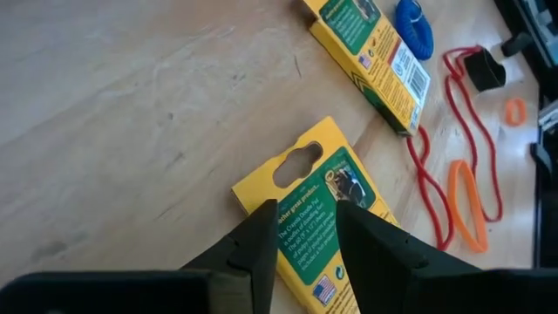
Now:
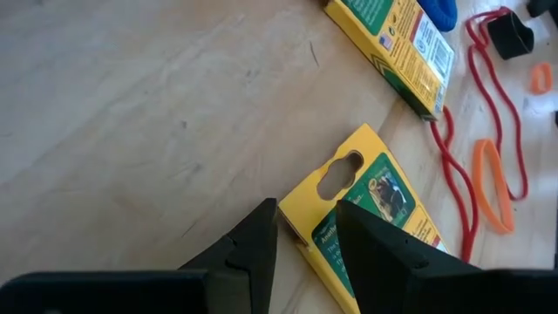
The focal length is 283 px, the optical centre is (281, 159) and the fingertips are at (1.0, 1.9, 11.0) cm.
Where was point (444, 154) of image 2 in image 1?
[419, 169]
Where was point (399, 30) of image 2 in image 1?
[378, 52]
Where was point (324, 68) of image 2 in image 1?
[307, 80]
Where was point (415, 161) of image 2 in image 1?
[391, 174]
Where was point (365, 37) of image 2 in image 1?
[346, 56]
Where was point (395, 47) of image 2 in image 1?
[373, 67]
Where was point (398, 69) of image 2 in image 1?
[376, 86]
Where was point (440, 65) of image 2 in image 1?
[417, 88]
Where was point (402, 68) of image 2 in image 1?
[379, 86]
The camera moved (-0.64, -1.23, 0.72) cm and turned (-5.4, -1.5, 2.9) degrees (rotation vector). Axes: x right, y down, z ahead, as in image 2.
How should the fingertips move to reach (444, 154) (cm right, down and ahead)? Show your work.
Same point in image 1: (419, 169)
Lens distortion: small
Without the rotation = (419, 169) rotated by (5.4, 1.5, -2.9) degrees = (428, 135)
Disparity in y = 135 - 154 = -19 px
Pixels from centre = 135 - 159 = -24 px
Depth = (focal length * move down - pixels from centre * move ahead) / disparity = (283 * (-1.23) - (-24) * 0.72) / (-19) = (-348.09 - (-17.28)) / (-19) = -330.81 / (-19) = 17.4 cm
Right of the camera = (x - centre x) * depth / focal length = (444 - 281) * 17.4 / 283 = 10.0 cm
Down from the camera = (y - centre y) * depth / focal length = (154 - 159) * 17.4 / 283 = -0.3 cm
From the fingertips = (right, down, depth) - fingertips = (10.0, -0.3, 17.4) - (1.0, 1.9, 11.0) = (9.0, -2.2, 6.4) cm
Between the fingers? no
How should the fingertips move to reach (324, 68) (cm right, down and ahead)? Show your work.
Same point in image 1: (307, 80)
Lens distortion: small
Without the rotation = (307, 80) rotated by (5.4, 1.5, -2.9) degrees = (311, 49)
Disparity in y = 49 - 68 = -19 px
Pixels from centre = 49 - 159 = -110 px
Depth = (focal length * move down - pixels from centre * move ahead) / disparity = (283 * (-1.23) - (-110) * 0.72) / (-19) = (-348.09 - (-79.2)) / (-19) = -268.89 / (-19) = 14.2 cm
Right of the camera = (x - centre x) * depth / focal length = (324 - 281) * 14.2 / 283 = 2.2 cm
Down from the camera = (y - centre y) * depth / focal length = (68 - 159) * 14.2 / 283 = -4.6 cm
From the fingertips = (right, down, depth) - fingertips = (2.2, -4.6, 14.2) - (1.0, 1.9, 11.0) = (1.2, -6.5, 3.2) cm
Between the fingers? no
